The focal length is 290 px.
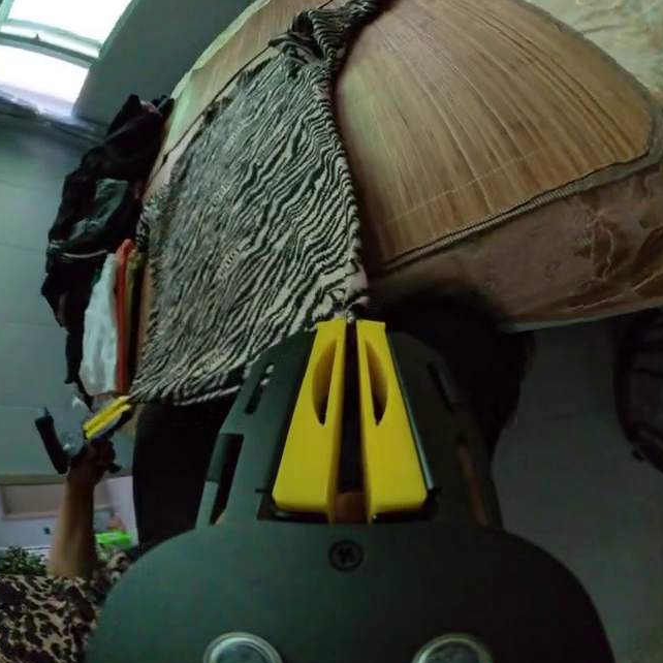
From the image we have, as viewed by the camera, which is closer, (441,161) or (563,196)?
(563,196)

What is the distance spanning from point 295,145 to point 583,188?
0.362 m

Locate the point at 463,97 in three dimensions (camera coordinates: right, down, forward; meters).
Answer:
(0.129, -0.242, 0.220)

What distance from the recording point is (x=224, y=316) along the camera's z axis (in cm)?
40.6

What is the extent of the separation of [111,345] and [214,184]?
21.59 inches

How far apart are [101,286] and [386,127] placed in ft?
3.000

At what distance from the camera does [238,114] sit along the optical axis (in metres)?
0.519

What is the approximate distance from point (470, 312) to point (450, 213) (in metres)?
0.093

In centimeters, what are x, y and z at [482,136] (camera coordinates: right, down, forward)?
(13.4, -17.9, 20.6)

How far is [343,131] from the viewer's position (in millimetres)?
324

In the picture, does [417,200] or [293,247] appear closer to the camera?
[417,200]

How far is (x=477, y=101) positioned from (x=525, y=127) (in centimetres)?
6.3

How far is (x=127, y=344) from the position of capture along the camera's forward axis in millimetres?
713

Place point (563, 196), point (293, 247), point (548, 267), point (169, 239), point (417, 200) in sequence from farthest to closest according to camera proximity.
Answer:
1. point (169, 239)
2. point (293, 247)
3. point (417, 200)
4. point (548, 267)
5. point (563, 196)

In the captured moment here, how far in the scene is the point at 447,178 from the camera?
0.227 m

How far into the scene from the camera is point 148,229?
0.704 m

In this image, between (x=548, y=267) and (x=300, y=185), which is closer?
(x=548, y=267)

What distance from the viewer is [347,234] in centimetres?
25.7

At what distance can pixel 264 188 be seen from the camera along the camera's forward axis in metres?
0.394

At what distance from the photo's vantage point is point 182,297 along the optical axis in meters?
0.530

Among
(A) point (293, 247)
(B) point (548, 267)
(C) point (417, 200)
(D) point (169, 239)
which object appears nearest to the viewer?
(B) point (548, 267)

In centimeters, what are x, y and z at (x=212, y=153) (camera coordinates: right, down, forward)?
(-27.7, -40.3, 56.1)

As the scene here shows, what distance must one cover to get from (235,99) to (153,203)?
372 mm
